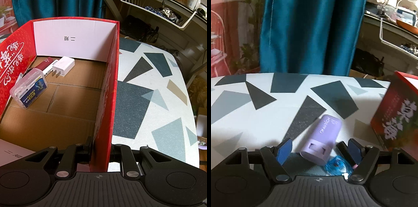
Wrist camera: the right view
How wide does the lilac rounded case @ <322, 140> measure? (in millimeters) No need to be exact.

38 millimetres

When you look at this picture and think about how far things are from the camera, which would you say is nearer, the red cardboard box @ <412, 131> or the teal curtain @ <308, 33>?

the red cardboard box

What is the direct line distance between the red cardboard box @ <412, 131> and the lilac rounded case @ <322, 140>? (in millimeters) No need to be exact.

131 millimetres

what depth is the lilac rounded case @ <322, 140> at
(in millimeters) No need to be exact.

177 millimetres

